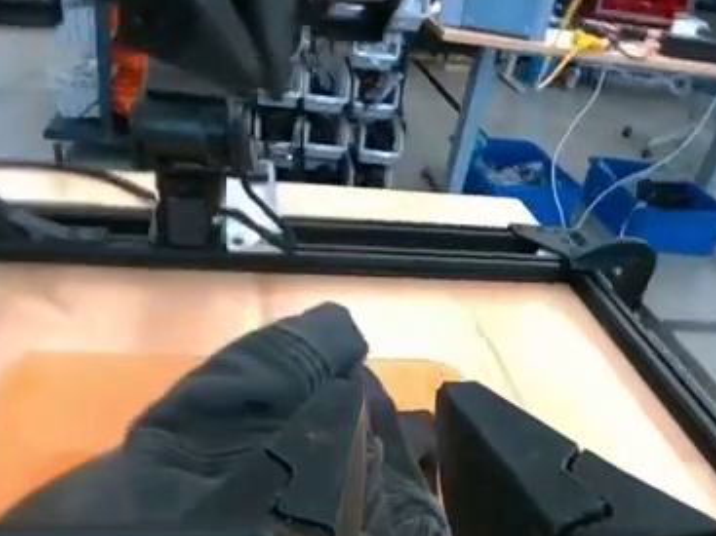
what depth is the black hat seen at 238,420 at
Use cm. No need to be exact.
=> 27 centimetres
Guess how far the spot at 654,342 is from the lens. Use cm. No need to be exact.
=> 53 centimetres
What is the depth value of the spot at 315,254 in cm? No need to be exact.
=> 55 centimetres
